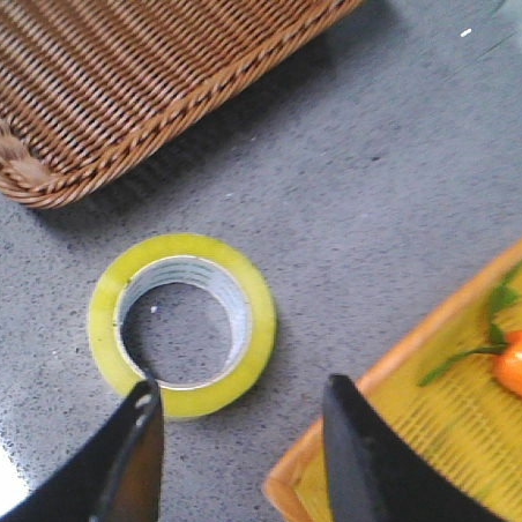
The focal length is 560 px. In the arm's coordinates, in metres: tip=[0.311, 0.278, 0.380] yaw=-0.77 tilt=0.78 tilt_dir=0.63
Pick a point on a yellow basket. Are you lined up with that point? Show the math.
Yellow basket: pixel (516, 455)
Going straight down, the gripper lands at: (177, 480)
Error right in the picture: about 0.224 m
Error up in the picture: about 0.010 m
Picture right, in the arm's axes = (cos(yaw), sin(yaw)) = (cos(-0.77), sin(-0.77)) = (0.718, -0.696)
Picture up, in the arm's axes = (-sin(yaw), cos(yaw)) = (0.696, 0.718)
Move = error right * picture right + error up * picture up = 0.224 * (0.718, -0.696) + 0.010 * (0.696, 0.718) = (0.168, -0.149) m
Goal = tip + move = (0.311, 0.278) + (0.168, -0.149) = (0.479, 0.129) m
Length of the move = sqrt(0.168^2 + (-0.149)^2) = 0.225 m
Lined up (within 0.02 m)? 0.225 >= 0.02, so no
